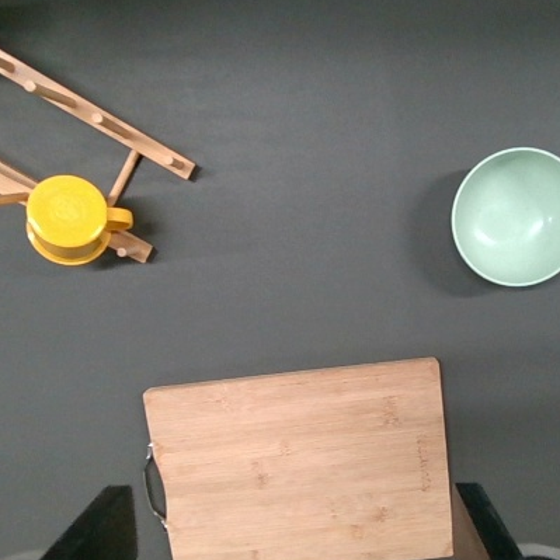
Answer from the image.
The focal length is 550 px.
1. Does the yellow cup at (73, 219) lie left or right of the jaws?
[a] right
[b] left
[b] left
2. How far forward until the jaws are level with the yellow cup at (73, 219)?
[a] 17.9 centimeters
[b] 33.3 centimeters
[b] 33.3 centimeters
